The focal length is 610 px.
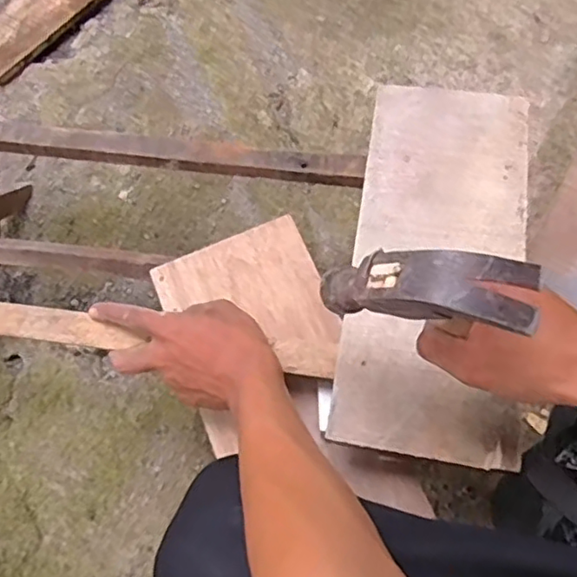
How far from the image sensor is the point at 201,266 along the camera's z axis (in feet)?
1.95

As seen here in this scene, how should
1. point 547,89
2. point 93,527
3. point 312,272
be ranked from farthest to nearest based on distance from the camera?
point 547,89, point 93,527, point 312,272

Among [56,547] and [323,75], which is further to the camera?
[323,75]

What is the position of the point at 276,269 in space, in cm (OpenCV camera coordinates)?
(-1.2, -1.9, 59.0)

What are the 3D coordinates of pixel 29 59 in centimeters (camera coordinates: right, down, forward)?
(-38.5, -34.0, 89.4)

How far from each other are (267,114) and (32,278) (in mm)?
377

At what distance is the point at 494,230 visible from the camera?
20.93 inches

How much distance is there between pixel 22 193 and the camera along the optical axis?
0.80 m

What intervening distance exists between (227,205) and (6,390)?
34.4 cm

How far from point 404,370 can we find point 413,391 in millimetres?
17

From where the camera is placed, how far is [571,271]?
715 millimetres

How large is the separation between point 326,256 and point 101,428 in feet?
1.07

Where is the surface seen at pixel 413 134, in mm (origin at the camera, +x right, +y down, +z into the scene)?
(118, -145, 575)

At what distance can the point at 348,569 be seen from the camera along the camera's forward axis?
0.26 m

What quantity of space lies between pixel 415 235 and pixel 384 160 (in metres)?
0.08

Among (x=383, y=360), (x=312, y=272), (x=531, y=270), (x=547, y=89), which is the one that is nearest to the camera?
(x=531, y=270)

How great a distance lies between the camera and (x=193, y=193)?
2.605 ft

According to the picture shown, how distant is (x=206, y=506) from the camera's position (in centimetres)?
41.4

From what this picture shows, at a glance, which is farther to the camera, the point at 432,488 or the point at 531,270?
the point at 432,488

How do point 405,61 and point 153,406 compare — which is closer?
point 153,406

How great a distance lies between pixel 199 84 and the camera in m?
0.87

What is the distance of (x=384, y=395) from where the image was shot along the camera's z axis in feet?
1.58

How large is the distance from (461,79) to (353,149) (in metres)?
0.19
